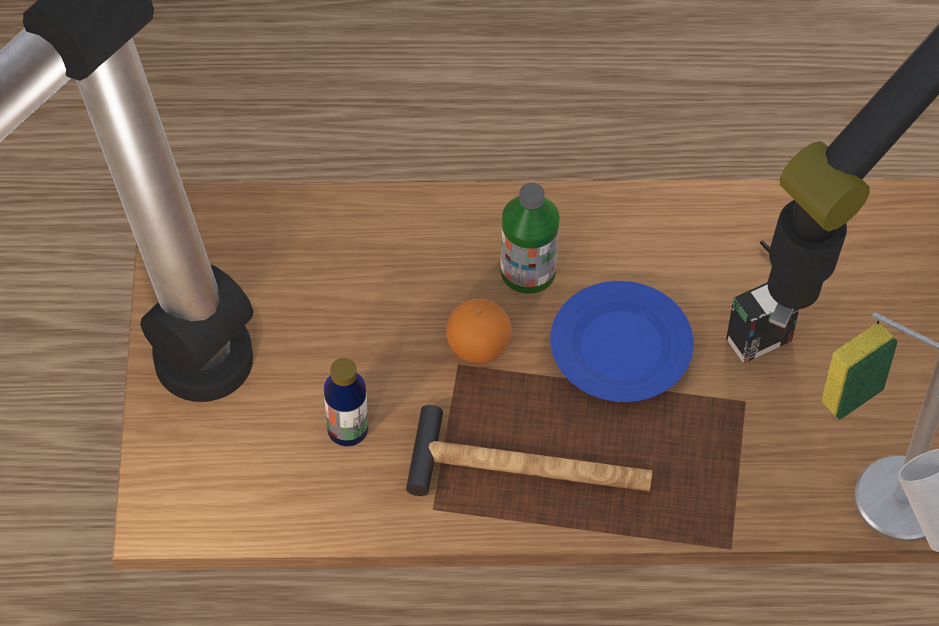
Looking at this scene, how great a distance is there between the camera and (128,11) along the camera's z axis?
2.442 meters

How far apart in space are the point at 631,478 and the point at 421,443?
0.823ft

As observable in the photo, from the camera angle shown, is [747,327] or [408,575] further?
[408,575]

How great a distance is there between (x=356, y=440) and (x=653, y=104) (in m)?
1.525

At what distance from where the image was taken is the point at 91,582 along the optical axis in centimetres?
370.3

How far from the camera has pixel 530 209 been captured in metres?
2.866

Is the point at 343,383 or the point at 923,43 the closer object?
the point at 923,43

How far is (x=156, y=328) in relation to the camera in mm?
2808

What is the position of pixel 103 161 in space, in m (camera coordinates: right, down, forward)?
(-0.629, -0.261, 4.138)

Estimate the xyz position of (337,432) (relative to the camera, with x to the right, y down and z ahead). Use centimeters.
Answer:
(-15.6, 14.1, 283.6)

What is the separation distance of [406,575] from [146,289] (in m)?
0.905

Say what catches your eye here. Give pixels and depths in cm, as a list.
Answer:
- plate (621,341): 293.8 cm
- box (755,325): 285.9 cm

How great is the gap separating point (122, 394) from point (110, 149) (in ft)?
4.455

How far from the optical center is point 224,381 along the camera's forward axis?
112.93 inches

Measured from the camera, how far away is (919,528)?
9.154 feet

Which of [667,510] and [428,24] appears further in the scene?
[428,24]

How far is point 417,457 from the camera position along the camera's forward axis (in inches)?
111.17

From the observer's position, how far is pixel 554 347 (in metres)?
2.919
